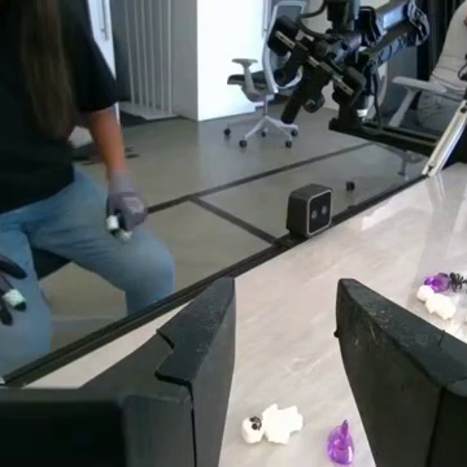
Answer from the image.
Along the approach direction, how far must the gripper still advance to reach the purple trinket at pixel (x=340, y=440)? Round it.
0.08 meters

Is the purple trinket at pixel (x=340, y=440) on the gripper's right or left side?
right

In the gripper's camera frame: up or down to point at the purple trinket at pixel (x=340, y=440)?
down

